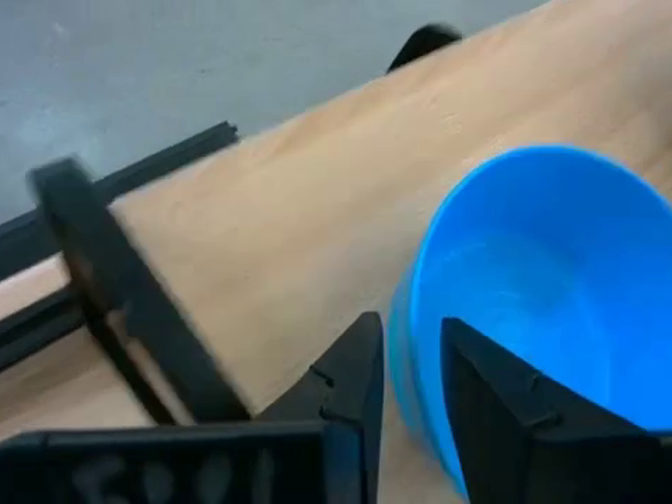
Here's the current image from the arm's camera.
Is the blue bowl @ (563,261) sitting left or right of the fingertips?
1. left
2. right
2. right
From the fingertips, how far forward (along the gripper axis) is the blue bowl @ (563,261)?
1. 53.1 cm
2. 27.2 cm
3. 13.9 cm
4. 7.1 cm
4. 7.1 cm
